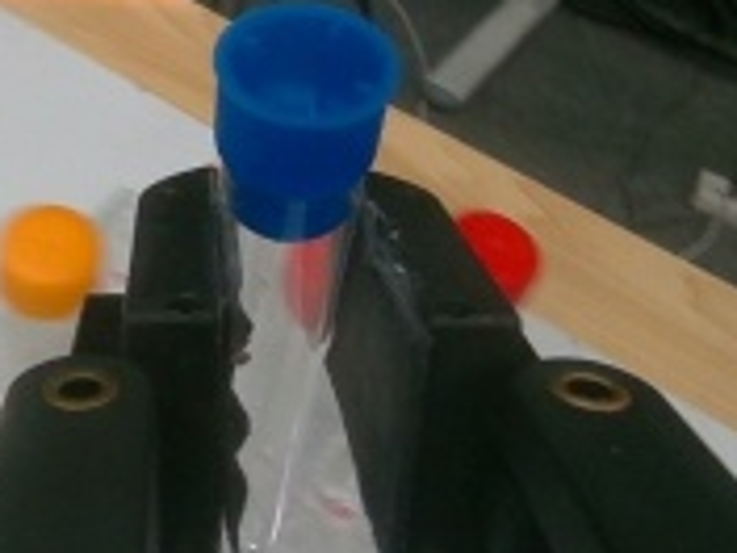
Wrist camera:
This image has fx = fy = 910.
**Question:** Camera-to-pixel (85,383) range? No need to be exact.
**Answer:** 3 in.

**Question:** Camera-to-pixel (592,266) range? No need to be exact.
**Answer:** 16 in.

**Question:** Camera-to-pixel (621,102) range? No need to be exact.
**Answer:** 64 in.

**Question:** Camera-to-pixel (362,400) range? No need to be exact.
**Answer:** 4 in.

**Question:** Camera-to-pixel (559,115) range? No need to be exact.
**Answer:** 61 in.

**Question:** Camera-to-pixel (667,295) range? No need to be exact.
**Answer:** 16 in.

**Question:** how far away is pixel (85,383) from the blue cap located at (307,119)
No need to be exact.
**Answer:** 1 in.

